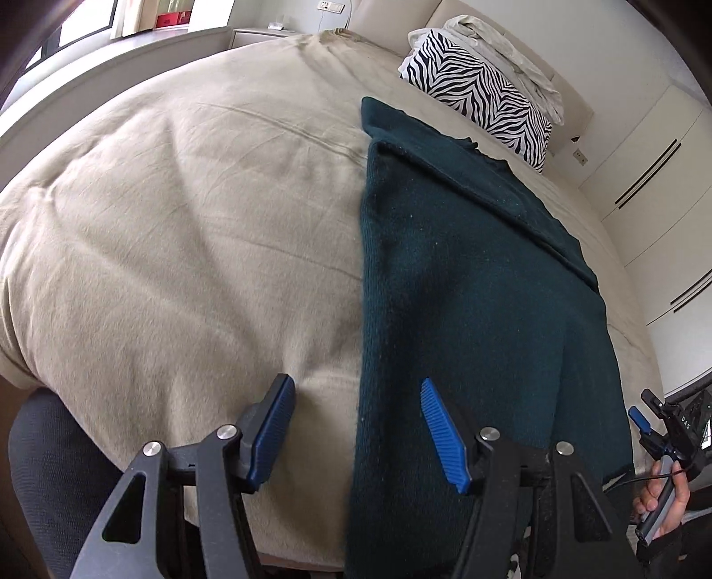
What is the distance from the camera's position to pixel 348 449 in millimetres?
112

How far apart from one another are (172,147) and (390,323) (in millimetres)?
218

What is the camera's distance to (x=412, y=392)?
13.6 centimetres

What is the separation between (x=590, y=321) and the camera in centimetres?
30.6

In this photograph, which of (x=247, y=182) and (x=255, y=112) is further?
(x=255, y=112)

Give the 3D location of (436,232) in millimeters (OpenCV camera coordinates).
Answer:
(66, -63, 215)

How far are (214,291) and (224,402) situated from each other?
5.5 centimetres

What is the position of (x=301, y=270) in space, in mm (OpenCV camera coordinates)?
(-31, -21, 148)

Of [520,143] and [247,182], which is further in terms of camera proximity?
[520,143]

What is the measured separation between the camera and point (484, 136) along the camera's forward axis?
58.0 centimetres

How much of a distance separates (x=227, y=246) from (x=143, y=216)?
64mm

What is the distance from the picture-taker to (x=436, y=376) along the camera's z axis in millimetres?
148

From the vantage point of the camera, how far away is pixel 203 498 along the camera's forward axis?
45 millimetres

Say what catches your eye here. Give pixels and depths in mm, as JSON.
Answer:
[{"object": "zebra-print pillow", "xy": [481, 107], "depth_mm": 634}, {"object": "dark teal knit garment", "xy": [467, 290], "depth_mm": 197}, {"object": "beige bed", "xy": [178, 223], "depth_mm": 130}]

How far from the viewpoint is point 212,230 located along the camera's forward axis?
137 mm

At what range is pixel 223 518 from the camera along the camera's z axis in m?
0.04

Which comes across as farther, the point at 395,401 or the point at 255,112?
the point at 255,112

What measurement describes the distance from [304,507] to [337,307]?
0.335 ft
